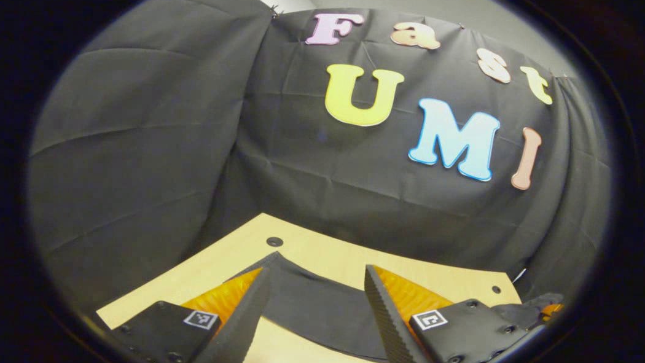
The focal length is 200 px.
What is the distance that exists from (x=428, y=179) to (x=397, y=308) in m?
0.781

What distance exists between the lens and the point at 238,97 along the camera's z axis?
1.073 meters

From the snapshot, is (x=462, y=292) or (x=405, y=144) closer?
(x=462, y=292)

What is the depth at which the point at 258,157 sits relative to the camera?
3.532 ft

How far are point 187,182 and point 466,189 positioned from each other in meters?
1.428

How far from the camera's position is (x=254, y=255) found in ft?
1.792

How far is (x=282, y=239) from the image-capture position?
675 millimetres

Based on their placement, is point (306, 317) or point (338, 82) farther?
point (338, 82)

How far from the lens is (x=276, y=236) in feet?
2.235

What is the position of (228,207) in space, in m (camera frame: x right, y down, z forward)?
(-0.681, 0.211, 1.291)

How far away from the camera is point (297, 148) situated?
96.4cm

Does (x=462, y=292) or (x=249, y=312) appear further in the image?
(x=462, y=292)

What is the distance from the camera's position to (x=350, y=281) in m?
0.507

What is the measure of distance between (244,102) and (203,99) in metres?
0.285

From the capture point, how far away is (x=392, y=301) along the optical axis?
8.3cm

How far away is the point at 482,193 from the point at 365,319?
2.415 feet

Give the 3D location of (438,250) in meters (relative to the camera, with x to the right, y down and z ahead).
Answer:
(0.552, 0.370, 0.753)

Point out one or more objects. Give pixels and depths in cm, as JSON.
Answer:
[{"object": "tabletop", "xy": [319, 257], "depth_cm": 60.9}]
